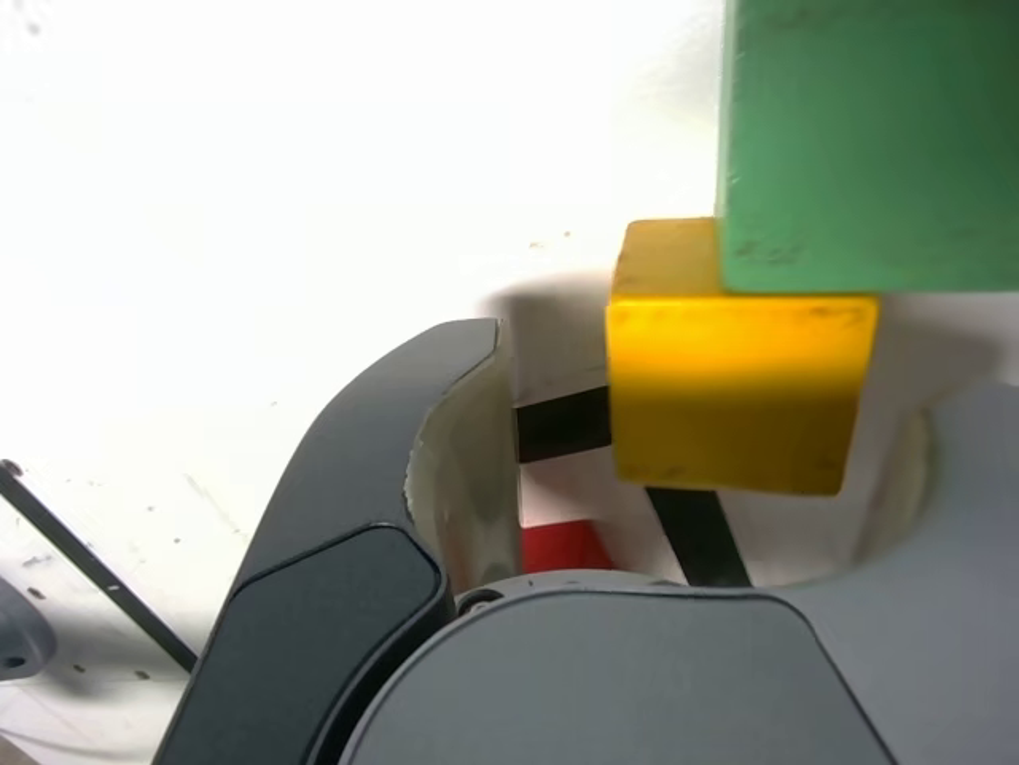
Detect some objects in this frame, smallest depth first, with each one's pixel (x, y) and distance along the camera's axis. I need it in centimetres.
green block: [870, 145], 8.0 cm
yellow block: [710, 388], 10.4 cm
red block: [573, 544], 18.4 cm

